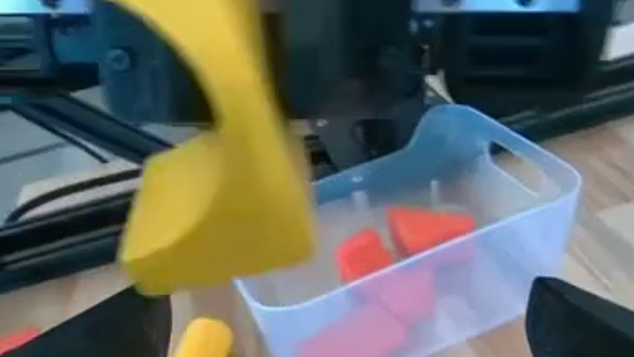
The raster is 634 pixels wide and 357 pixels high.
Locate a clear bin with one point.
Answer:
[437, 262]

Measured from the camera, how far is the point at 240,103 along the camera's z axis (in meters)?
0.082

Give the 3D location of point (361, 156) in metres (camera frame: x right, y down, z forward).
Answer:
(0.036, -0.018, 0.495)

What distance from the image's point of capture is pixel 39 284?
0.457 metres

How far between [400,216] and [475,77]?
245 millimetres

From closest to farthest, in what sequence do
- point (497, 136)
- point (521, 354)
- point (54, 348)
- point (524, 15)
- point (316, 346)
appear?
point (54, 348) → point (524, 15) → point (316, 346) → point (521, 354) → point (497, 136)

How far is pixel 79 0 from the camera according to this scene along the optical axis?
151 mm

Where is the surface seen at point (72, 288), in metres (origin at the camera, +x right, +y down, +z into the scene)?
(-0.190, 0.085, 0.448)

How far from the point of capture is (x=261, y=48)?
0.283ft

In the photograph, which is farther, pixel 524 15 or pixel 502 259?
pixel 502 259

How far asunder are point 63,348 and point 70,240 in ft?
1.442

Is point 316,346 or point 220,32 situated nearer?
point 220,32

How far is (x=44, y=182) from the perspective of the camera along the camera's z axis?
0.574 meters

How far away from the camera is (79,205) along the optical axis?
0.508m

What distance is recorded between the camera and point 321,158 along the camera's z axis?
523mm

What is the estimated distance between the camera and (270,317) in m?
0.282

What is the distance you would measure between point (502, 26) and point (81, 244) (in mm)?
397

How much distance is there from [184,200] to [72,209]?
1.502ft
